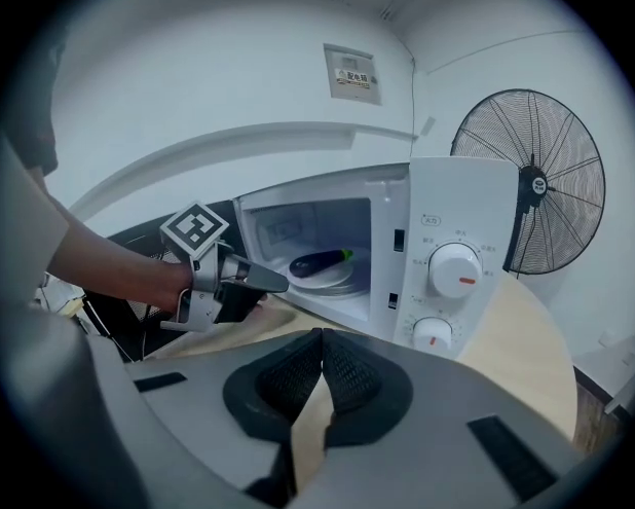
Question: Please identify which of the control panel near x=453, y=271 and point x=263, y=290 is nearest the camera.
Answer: control panel near x=453, y=271

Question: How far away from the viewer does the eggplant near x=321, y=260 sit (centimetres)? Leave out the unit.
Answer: 34.9

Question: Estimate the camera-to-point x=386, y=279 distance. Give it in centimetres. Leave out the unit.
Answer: 17.6

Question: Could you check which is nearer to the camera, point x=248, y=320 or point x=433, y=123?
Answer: point x=248, y=320

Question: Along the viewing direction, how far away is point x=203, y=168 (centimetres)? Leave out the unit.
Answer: 85.1

